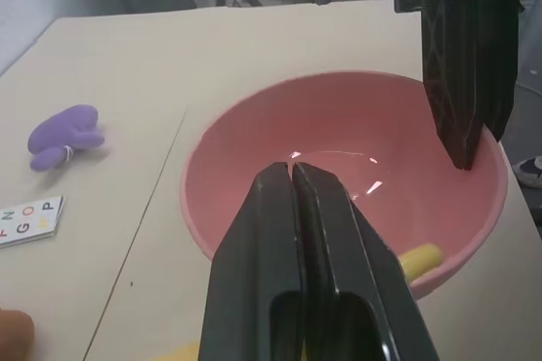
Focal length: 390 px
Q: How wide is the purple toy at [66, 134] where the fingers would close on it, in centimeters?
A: approximately 10 centimeters
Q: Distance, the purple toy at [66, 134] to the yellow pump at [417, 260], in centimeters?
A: approximately 50 centimeters
